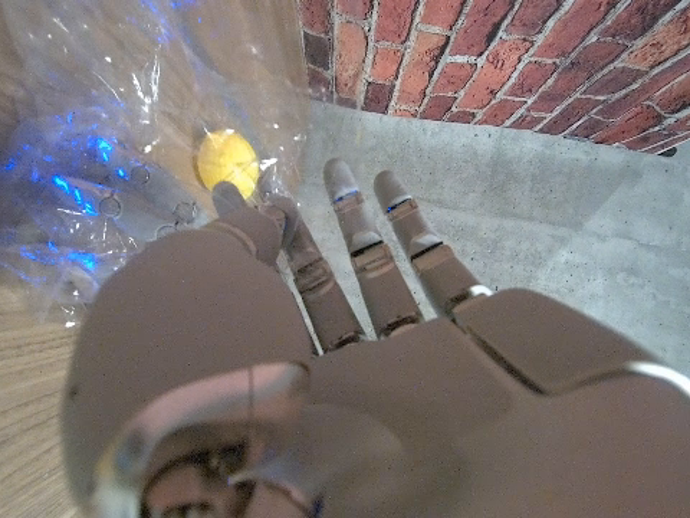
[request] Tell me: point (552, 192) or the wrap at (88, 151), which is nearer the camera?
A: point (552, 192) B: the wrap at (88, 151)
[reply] B
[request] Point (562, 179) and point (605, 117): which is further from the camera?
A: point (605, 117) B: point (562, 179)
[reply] B
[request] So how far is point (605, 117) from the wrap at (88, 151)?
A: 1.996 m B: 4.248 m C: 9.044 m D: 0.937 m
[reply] D
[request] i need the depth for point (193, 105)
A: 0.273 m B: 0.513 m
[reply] A
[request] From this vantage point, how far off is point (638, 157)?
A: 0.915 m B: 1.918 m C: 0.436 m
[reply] A
